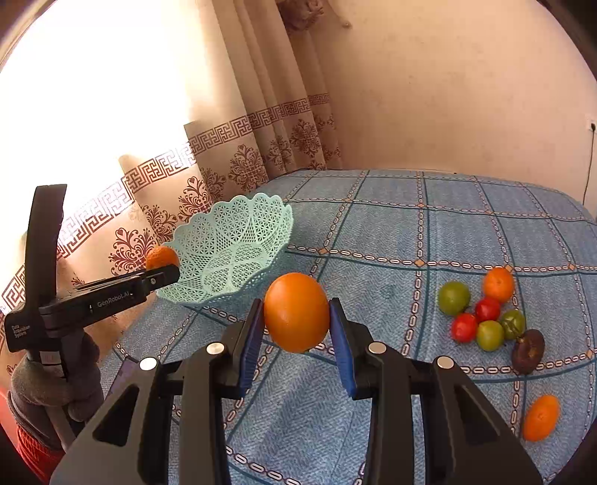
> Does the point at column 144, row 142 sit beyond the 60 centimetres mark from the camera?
no
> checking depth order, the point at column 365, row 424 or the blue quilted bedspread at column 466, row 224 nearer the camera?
the point at column 365, row 424
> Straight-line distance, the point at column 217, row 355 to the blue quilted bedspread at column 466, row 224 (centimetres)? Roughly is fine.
35 centimetres
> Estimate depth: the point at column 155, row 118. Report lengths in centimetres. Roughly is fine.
33 centimetres
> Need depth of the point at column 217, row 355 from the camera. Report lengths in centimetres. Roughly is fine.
7 centimetres
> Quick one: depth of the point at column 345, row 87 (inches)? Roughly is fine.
34 inches
